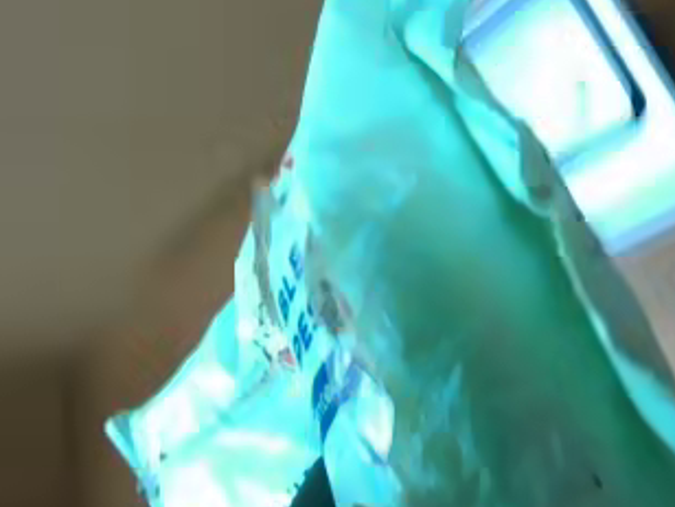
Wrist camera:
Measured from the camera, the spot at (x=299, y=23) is forty-four centimetres away.
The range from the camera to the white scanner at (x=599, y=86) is thirty centimetres.
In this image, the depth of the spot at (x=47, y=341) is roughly eighty-six centimetres.
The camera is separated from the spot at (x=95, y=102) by forty-eight centimetres.
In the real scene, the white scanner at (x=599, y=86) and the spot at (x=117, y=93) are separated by thirty-one centimetres, point to point.
